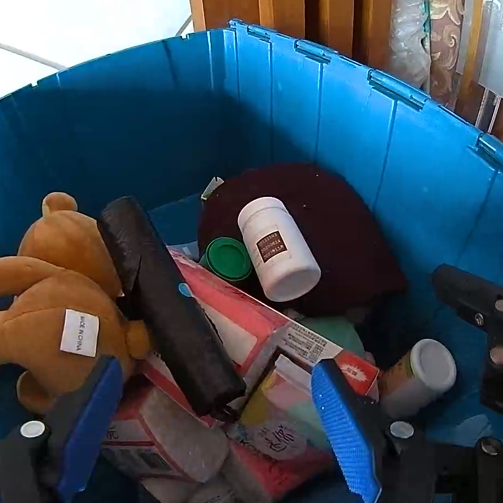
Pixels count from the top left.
Query: Which object has less sideways clearance from the picture's left border, the brown teddy bear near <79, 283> or the white bottle near <286, 268>?
A) the brown teddy bear
B) the white bottle
Result: A
Query: Which direction, left or right as seen in the image, should the white bottle near <286, 268> be nudged to get it farther from the brown teddy bear?
A) right
B) left
Result: A
